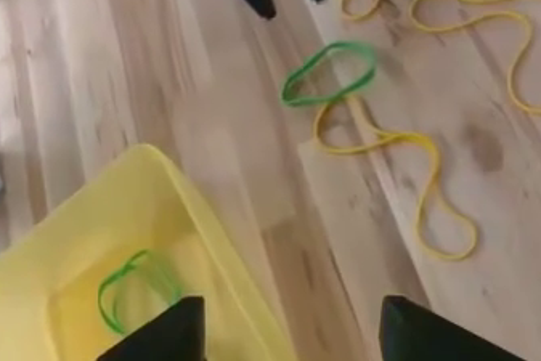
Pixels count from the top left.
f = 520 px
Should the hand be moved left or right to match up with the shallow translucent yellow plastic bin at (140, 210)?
Left
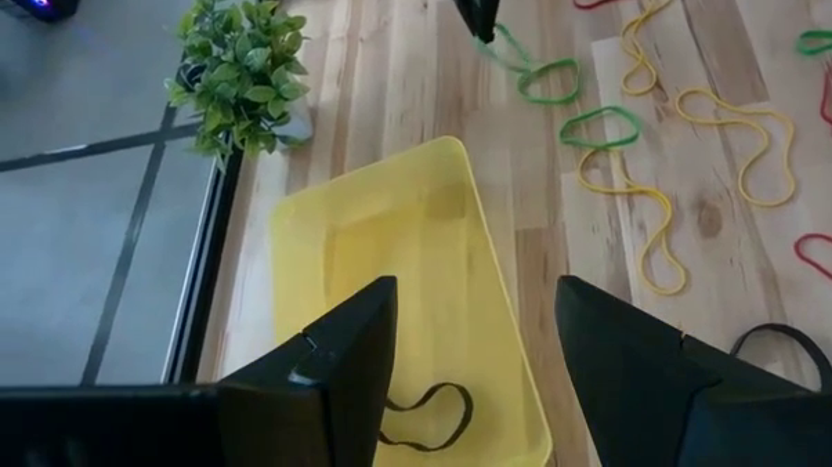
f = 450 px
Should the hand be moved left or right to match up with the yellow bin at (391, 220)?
Left
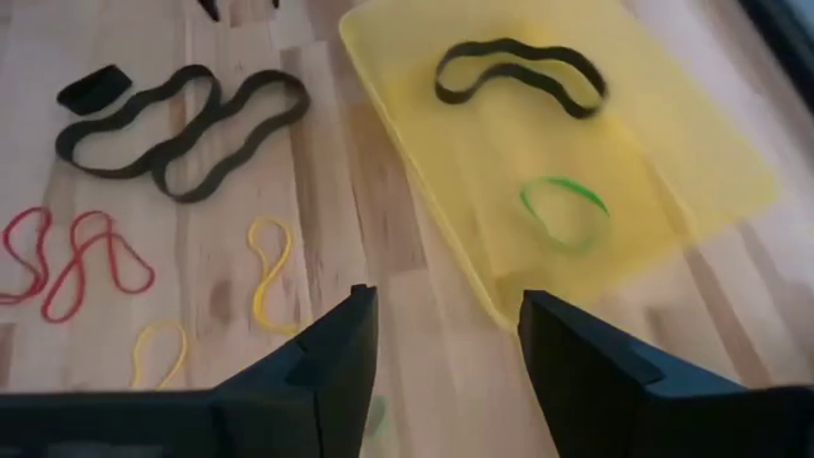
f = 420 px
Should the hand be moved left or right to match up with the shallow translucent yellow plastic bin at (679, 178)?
Right
